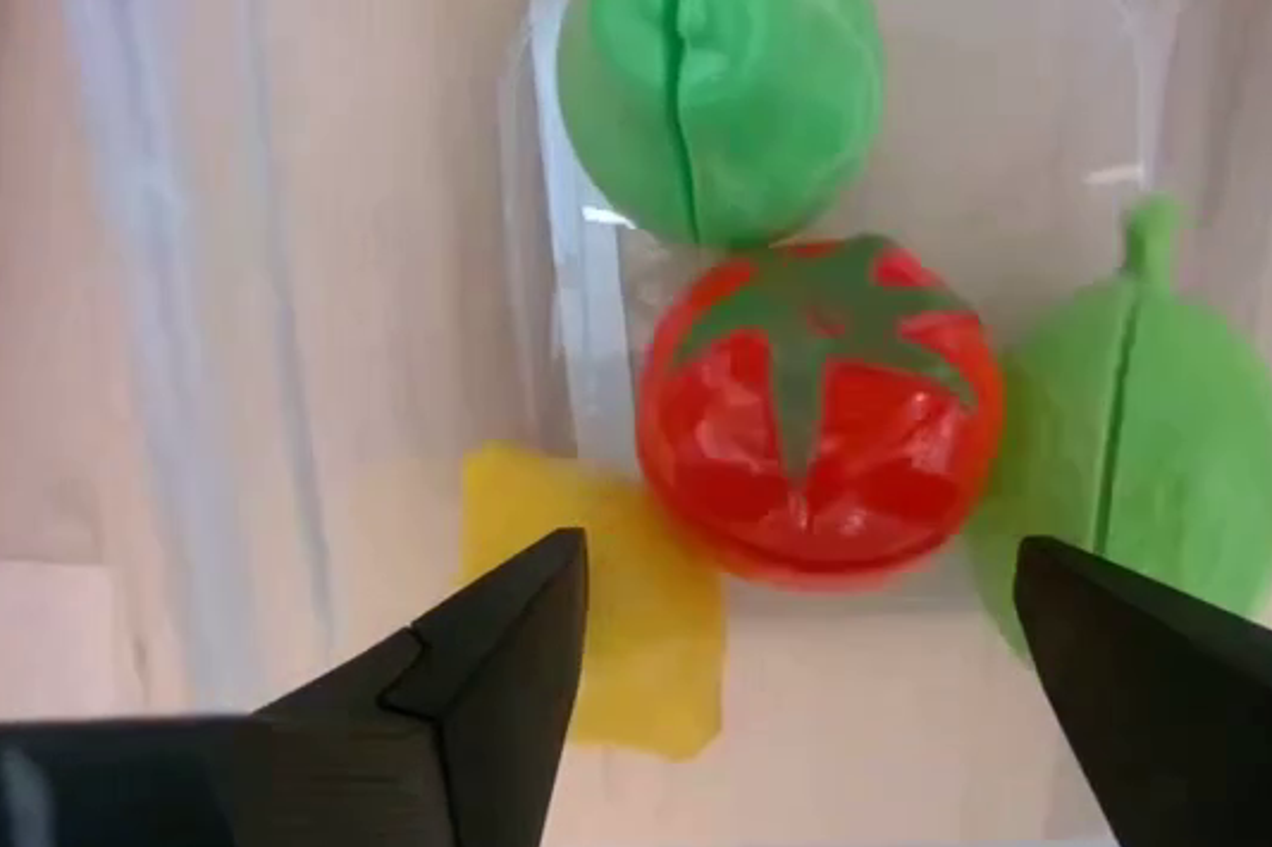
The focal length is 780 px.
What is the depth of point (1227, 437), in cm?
11.1
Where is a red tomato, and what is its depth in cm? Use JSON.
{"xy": [817, 421], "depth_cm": 8.9}
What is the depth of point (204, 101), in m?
0.145
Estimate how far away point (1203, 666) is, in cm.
7.3
